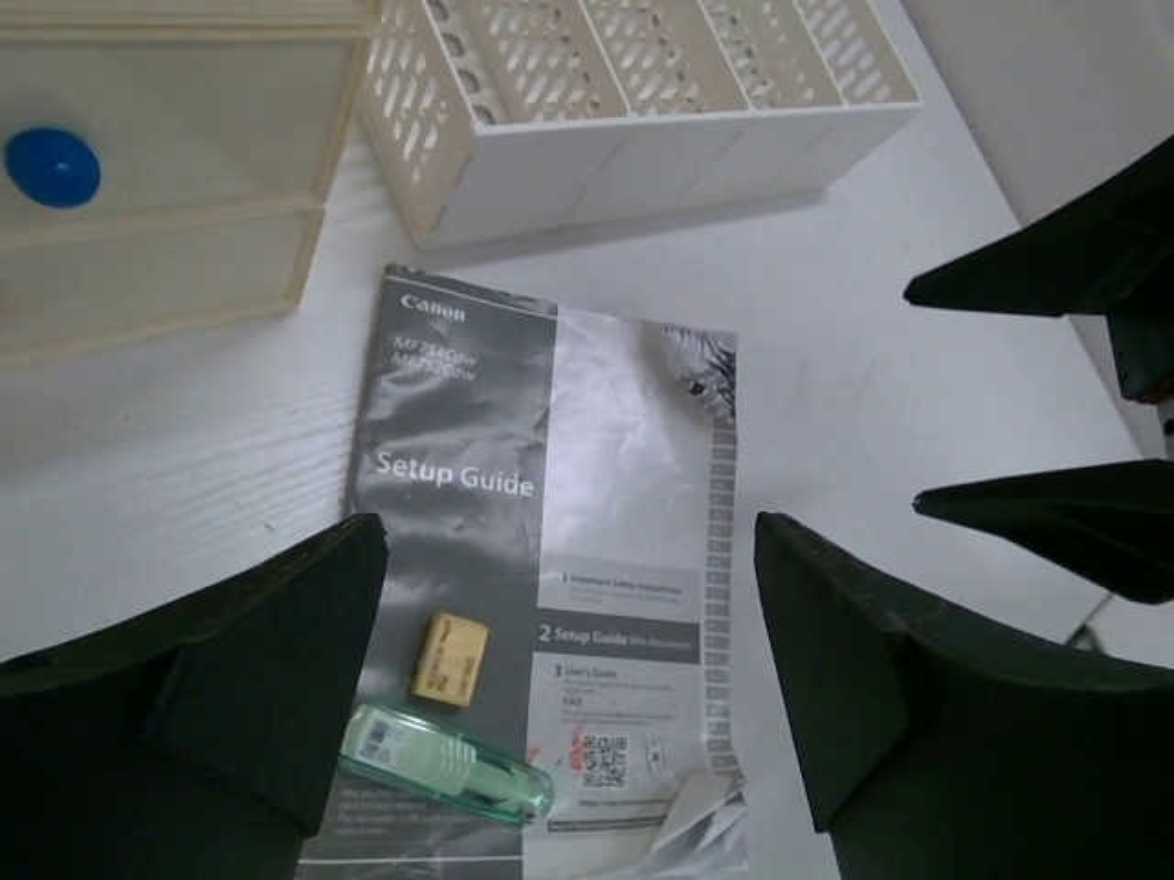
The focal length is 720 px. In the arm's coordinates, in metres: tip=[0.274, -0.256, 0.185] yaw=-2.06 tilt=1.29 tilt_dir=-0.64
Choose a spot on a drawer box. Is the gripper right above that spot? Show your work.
Drawer box: pixel (76, 294)
Spot straight below the gripper: (391, 625)
Gap right in the image ≈ -0.122 m
Gap up in the image ≈ 0.097 m
Image right, in the arm's axes = (cos(yaw), sin(yaw)) = (cos(-2.06), sin(-2.06)) = (-0.470, -0.883)
Image up, in the arm's axes = (-sin(yaw), cos(yaw)) = (0.883, -0.470)
Move = gap right × image right + gap up × image up = -0.122 × (-0.470, -0.883) + 0.097 × (0.883, -0.470) = (0.143, 0.062) m
Goal = tip + move = (0.274, -0.256) + (0.143, 0.062) = (0.417, -0.194) m
Distance to move = √(0.143² + 0.062²) = 0.156 m
Lined up (within 0.02 m)? 0.156 ≥ 0.02, so no
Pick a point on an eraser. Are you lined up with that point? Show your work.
Eraser: pixel (446, 670)
Spot straight below the gripper: (391, 625)
Gap right in the image ≈ 0.020 m
Gap up in the image ≈ -0.018 m
Image right, in the arm's axes = (cos(yaw), sin(yaw)) = (cos(-2.06), sin(-2.06)) = (-0.470, -0.883)
Image up, in the arm's axes = (-sin(yaw), cos(yaw)) = (0.883, -0.470)
Move = gap right × image right + gap up × image up = 0.020 × (-0.470, -0.883) + (-0.018) × (0.883, -0.470) = (-0.025, -0.009) m
Goal = tip + move = (0.274, -0.256) + (-0.025, -0.009) = (0.249, -0.265) m
Distance to move = √((-0.025)² + (-0.009)²) = 0.027 m
Lined up (within 0.02 m)? 0.027 ≥ 0.02, so no
